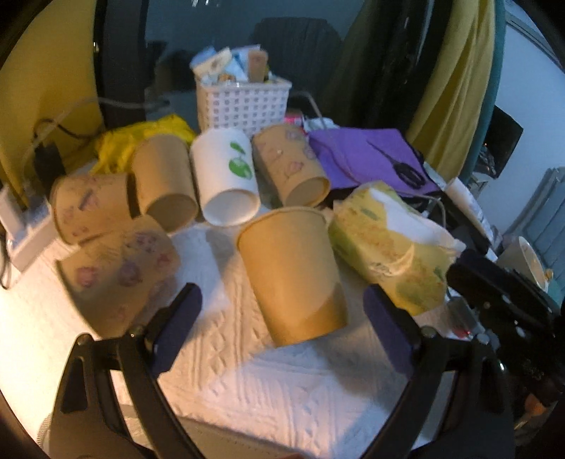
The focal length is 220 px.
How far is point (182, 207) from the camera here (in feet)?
0.577

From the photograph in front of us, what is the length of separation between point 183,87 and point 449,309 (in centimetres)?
48.4

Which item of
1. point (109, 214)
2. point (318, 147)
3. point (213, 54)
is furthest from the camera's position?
point (318, 147)

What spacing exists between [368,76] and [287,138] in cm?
75.3

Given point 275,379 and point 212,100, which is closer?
point 275,379

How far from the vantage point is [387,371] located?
0.132m

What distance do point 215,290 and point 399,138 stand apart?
1.247ft

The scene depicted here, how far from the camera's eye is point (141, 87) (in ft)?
0.713

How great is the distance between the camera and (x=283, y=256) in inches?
5.00

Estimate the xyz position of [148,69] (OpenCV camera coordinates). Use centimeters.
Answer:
(-19.6, -23.3, 20.7)

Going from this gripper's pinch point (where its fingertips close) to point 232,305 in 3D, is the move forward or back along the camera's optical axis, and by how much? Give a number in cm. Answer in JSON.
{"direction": "forward", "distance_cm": 2.7}

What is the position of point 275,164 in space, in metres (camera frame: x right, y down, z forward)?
(-0.006, -0.065, 0.212)

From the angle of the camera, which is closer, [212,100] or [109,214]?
[109,214]

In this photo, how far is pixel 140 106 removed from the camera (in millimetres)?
217

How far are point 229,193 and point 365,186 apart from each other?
0.125 meters

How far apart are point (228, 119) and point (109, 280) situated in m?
0.191

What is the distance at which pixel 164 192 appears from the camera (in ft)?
0.520

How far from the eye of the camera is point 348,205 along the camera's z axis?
0.551ft

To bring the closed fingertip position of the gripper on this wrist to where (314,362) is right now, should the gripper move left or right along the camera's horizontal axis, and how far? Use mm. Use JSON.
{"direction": "right", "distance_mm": 25}

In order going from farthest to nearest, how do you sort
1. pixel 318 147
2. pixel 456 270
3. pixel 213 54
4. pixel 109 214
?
pixel 318 147, pixel 213 54, pixel 109 214, pixel 456 270

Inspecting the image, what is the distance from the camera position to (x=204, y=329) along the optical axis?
140 millimetres

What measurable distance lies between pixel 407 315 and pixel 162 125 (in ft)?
0.953

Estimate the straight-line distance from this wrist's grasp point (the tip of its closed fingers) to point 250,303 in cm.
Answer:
4.6

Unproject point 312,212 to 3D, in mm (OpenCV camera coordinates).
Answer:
(22, -11, 147)

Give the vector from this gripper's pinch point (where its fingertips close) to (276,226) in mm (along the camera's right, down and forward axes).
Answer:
(-3, -36, 4)

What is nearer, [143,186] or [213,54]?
[143,186]

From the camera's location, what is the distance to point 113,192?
0.488ft
